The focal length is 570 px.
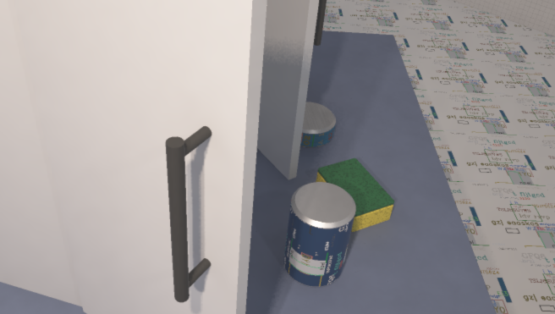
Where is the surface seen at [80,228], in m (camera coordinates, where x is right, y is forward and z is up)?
(-0.183, 0.533, -0.067)

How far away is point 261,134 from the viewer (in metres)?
0.858

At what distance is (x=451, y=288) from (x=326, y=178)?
0.214 meters

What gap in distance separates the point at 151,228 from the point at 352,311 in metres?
0.307

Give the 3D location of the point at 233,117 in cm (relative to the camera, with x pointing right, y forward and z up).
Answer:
(-2.6, 33.9, 2.4)

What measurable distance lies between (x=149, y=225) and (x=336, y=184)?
14.67 inches

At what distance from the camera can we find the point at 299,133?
0.783m

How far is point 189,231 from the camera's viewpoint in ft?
1.414

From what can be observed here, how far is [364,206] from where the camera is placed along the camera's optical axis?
754 millimetres

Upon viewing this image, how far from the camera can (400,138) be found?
93.6cm

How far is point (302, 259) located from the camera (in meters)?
0.662

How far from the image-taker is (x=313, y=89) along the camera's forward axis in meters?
1.031

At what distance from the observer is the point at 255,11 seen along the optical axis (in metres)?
0.294

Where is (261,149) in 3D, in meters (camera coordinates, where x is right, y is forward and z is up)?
(-0.024, 0.872, 0.012)

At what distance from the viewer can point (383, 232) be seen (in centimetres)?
77.0
